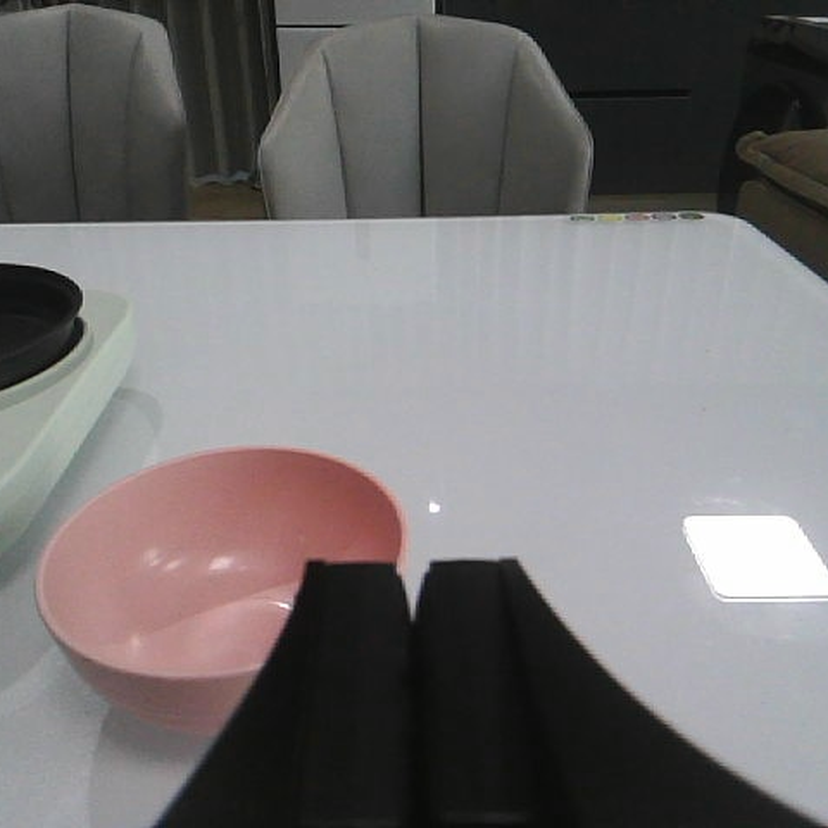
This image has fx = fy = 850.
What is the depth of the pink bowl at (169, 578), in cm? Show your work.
True size ≈ 13.2 cm
Edges: (85, 679), (325, 456)
Apparent size = √((325 - 85)² + (679 - 456)²) = 328 px
Distance from the camera = focal length × true size / apparent size = 850 × 13.2 / 328 = 34.2 cm
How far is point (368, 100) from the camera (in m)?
1.279
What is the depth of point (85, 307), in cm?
52.5
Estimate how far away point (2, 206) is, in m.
1.572
